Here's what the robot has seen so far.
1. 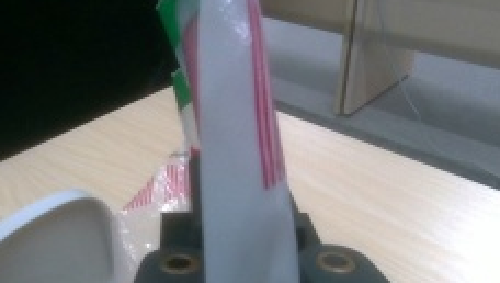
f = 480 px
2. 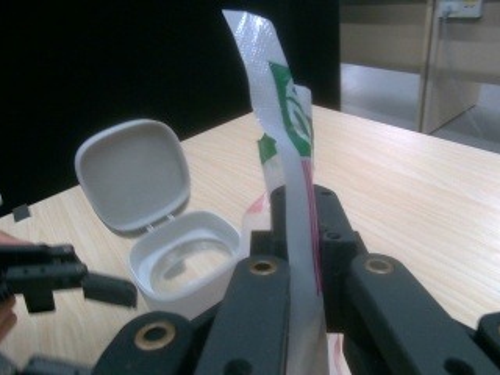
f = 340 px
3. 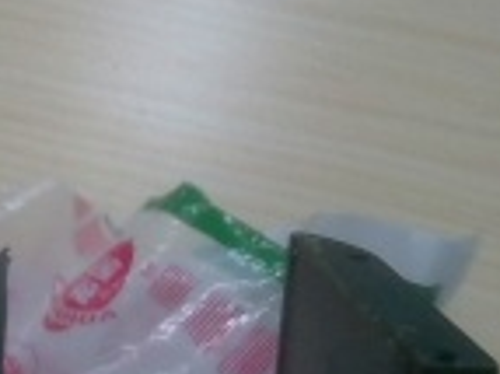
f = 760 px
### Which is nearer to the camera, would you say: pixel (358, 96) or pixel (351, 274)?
pixel (351, 274)

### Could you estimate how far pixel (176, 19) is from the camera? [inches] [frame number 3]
14.5 in

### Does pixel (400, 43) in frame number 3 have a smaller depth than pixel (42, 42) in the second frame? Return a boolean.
true

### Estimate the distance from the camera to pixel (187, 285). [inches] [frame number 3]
6.8 in

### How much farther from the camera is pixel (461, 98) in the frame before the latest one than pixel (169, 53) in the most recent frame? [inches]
60.2 in

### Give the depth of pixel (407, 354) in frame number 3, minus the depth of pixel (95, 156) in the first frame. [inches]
-18.9 in

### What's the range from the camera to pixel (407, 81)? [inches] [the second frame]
92.5 in

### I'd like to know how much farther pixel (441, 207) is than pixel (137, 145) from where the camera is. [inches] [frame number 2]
5.4 in

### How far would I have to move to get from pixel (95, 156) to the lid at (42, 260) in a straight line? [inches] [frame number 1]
14.5 in

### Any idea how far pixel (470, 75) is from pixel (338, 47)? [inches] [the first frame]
25.1 in

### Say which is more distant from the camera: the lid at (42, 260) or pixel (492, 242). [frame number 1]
pixel (492, 242)

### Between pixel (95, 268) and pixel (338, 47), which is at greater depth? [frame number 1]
pixel (338, 47)

